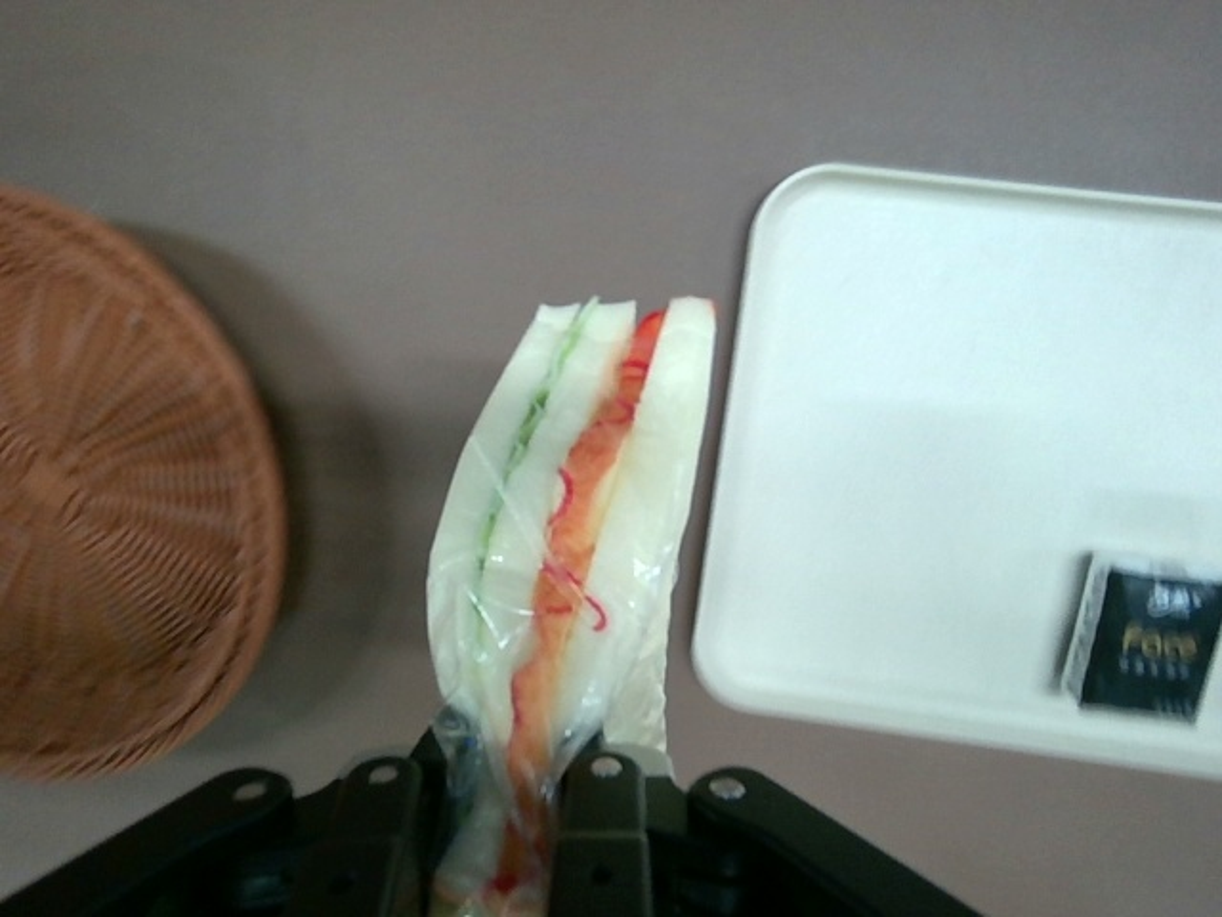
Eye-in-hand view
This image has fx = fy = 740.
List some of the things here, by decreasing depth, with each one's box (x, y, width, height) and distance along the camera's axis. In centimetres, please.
- brown wicker basket: [0, 185, 286, 593]; 39.2 cm
- black packet: [1064, 556, 158, 166]; 35.4 cm
- white tray: [693, 166, 529, 612]; 35.2 cm

